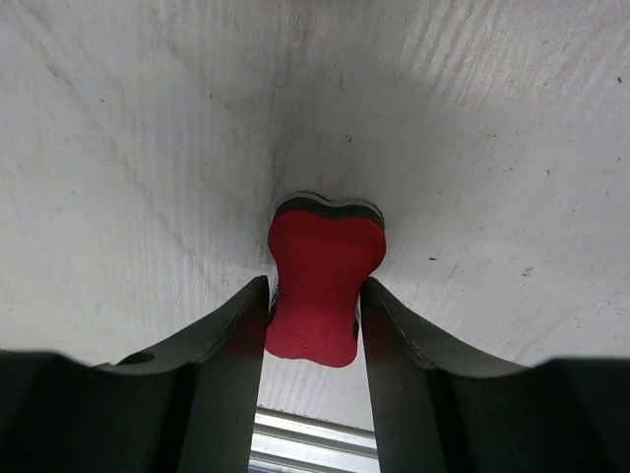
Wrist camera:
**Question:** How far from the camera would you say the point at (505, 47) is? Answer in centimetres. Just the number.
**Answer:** 11.1

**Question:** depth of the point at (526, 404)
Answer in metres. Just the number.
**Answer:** 0.040

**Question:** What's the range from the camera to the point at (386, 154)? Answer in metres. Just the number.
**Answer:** 0.131

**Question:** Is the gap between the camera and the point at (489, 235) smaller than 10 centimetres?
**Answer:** no

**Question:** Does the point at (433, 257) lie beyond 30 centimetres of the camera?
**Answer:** no

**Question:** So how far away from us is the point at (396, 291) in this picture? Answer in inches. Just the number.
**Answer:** 6.3

